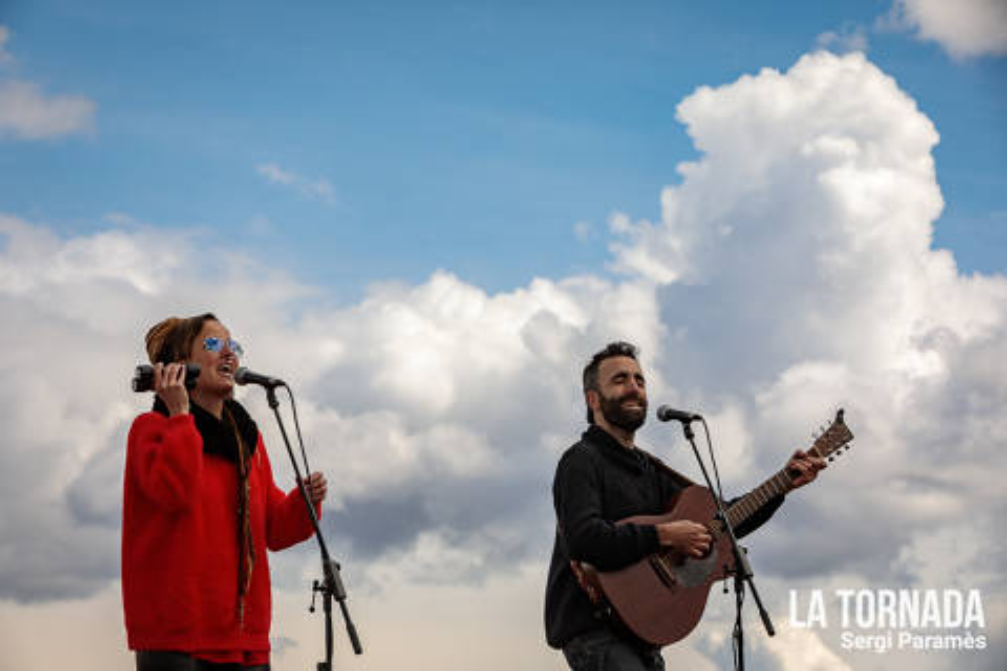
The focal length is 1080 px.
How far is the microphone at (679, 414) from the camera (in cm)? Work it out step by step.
Edge pixels: (656, 413), (702, 416)
Real span across the view: about 26.1 cm
Span in pixels = sqrt((702 - 656)^2 + (416 - 413)^2) = 46 px
Distance = focal length * real span / span in pixels = 1080 * 26.1 / 46 = 612.8 cm
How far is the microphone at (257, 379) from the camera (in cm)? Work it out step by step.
Edge pixels: (234, 377), (286, 384)
Real span across the view: about 23.9 cm
Span in pixels = sqrt((286 - 234)^2 + (384 - 377)^2) = 52 px
Distance = focal length * real span / span in pixels = 1080 * 23.9 / 52 = 496.4 cm
